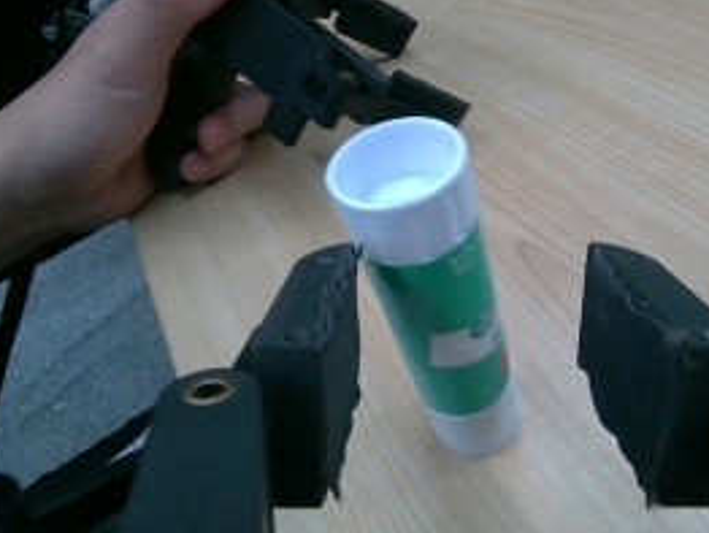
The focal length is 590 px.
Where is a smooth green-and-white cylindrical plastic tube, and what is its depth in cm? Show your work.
Position in the image: (399, 174)
Opposite edges: (385, 310), (489, 265)
Size in pixels = √((489 − 385)² + (310 − 265)²) = 113 px
True size ≈ 2.3 cm
Distance = focal length × true size ÷ size in pixels = 590 × 2.3 ÷ 113 = 12.0 cm
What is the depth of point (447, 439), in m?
0.16
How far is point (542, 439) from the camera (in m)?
0.16
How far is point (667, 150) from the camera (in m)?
0.23
